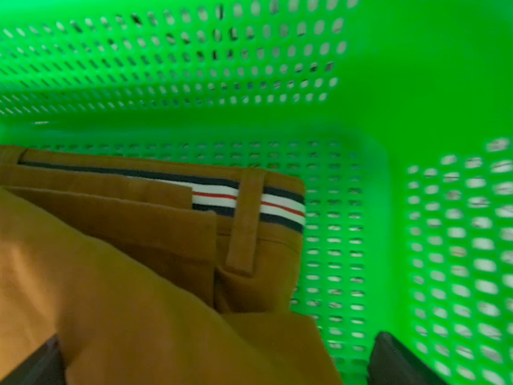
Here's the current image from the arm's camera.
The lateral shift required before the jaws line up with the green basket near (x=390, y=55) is 7.7 cm right.
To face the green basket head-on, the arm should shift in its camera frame up.
